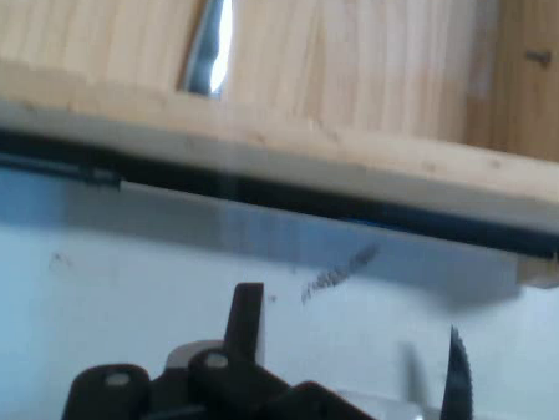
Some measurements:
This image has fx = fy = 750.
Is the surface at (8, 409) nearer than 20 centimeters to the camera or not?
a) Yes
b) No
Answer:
b
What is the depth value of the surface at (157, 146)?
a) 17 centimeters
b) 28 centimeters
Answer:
b
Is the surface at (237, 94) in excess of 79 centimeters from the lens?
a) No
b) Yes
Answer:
a
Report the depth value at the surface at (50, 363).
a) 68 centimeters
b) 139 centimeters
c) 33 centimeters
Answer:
c
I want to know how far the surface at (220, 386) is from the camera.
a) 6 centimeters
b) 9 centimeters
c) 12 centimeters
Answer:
c
